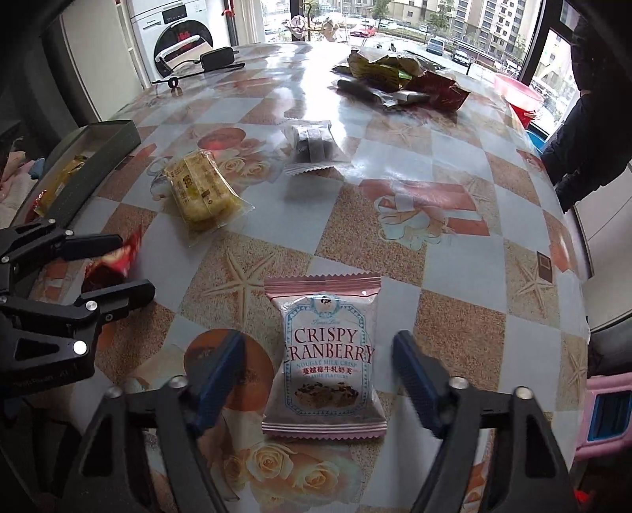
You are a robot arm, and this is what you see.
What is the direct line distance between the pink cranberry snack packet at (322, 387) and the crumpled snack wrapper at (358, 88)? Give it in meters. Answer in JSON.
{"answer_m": 0.303}
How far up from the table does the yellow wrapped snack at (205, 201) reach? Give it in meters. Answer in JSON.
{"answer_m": 0.015}
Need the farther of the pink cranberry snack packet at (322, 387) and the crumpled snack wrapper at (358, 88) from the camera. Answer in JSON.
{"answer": "crumpled snack wrapper"}
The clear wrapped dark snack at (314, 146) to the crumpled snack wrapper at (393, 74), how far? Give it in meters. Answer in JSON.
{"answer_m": 0.194}
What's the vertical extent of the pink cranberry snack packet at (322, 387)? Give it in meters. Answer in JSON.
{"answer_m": 0.022}
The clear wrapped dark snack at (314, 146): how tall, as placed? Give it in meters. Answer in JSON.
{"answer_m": 0.024}
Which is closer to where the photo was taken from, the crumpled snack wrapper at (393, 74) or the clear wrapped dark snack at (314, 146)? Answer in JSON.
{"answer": "clear wrapped dark snack"}
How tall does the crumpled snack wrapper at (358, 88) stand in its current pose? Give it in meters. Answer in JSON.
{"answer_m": 0.017}
